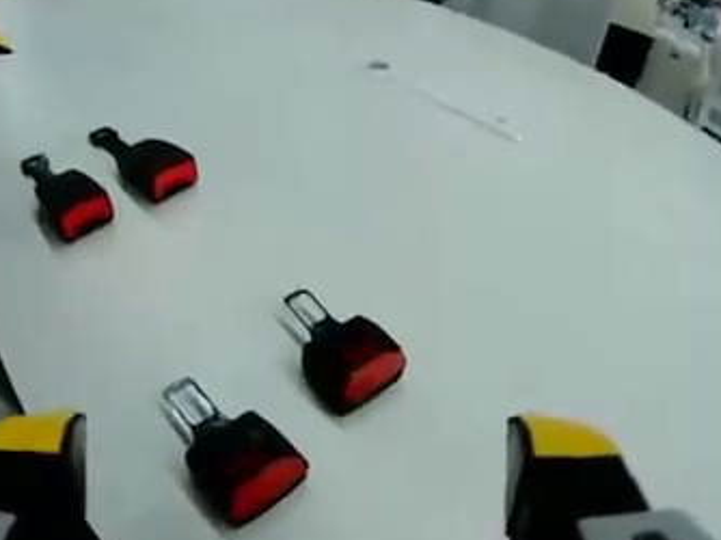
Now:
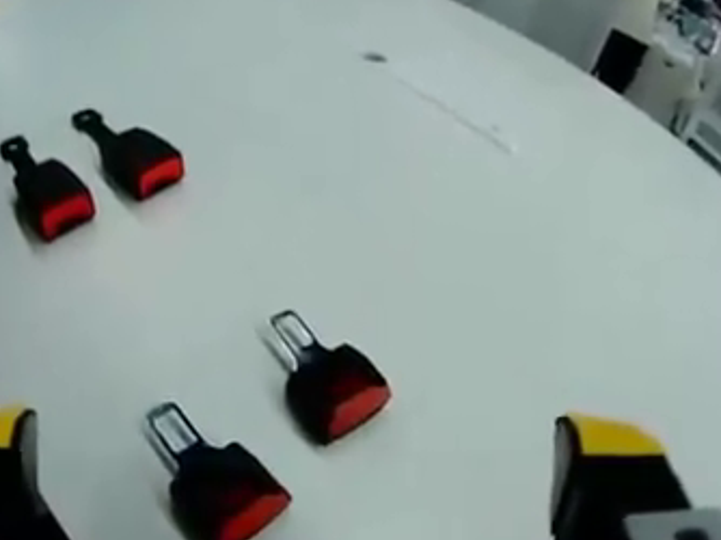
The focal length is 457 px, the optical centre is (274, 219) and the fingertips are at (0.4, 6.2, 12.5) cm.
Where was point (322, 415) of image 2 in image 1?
[338, 385]
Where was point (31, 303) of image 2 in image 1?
[53, 299]
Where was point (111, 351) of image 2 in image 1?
[130, 336]
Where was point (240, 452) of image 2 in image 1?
[256, 420]
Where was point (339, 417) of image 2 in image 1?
[356, 384]
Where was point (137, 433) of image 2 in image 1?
[154, 409]
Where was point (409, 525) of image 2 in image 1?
[431, 492]
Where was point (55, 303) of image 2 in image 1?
[76, 298]
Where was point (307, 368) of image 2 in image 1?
[321, 340]
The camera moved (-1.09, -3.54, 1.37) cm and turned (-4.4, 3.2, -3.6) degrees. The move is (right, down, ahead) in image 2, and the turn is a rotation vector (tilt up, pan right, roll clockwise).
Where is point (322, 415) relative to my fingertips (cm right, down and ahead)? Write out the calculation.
Match in image 1: (338, 385)
Lens distortion: too large to triangulate
Estimated depth ≈ 23.6 cm
Right of the camera ≈ 2.7 cm
Down from the camera ≈ 10.9 cm
Offset = (right, down, depth) - fingertips = (2.7, 10.9, 23.6) - (0.4, 6.2, 12.5) = (2.3, 4.7, 11.1) cm
Between the fingers? no
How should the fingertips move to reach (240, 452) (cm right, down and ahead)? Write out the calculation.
Match in image 1: (256, 420)
Lens distortion: too large to triangulate
Estimated depth ≈ 21.5 cm
Right of the camera ≈ -1.7 cm
Down from the camera ≈ 12.1 cm
Offset = (right, down, depth) - fingertips = (-1.7, 12.1, 21.5) - (0.4, 6.2, 12.5) = (-2.1, 5.9, 9.0) cm
Between the fingers? no
